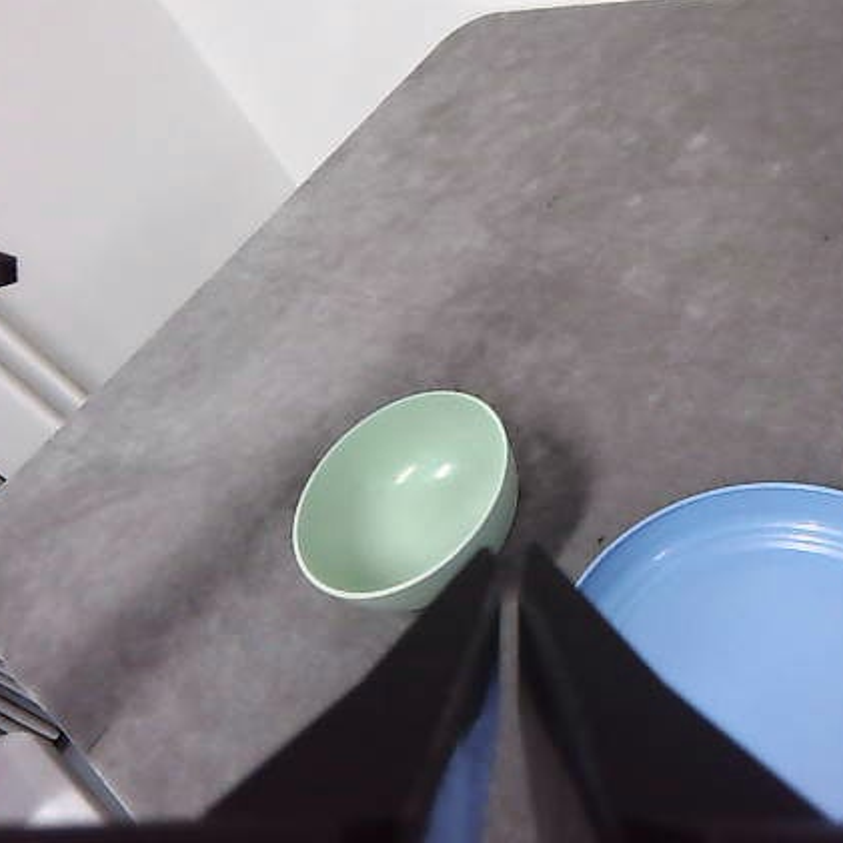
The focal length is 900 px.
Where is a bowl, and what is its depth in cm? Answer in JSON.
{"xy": [405, 523], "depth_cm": 54.5}
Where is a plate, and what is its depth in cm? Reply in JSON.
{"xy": [807, 665], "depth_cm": 39.5}
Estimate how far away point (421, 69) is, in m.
1.010
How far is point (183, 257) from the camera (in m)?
1.548
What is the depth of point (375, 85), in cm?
127.1
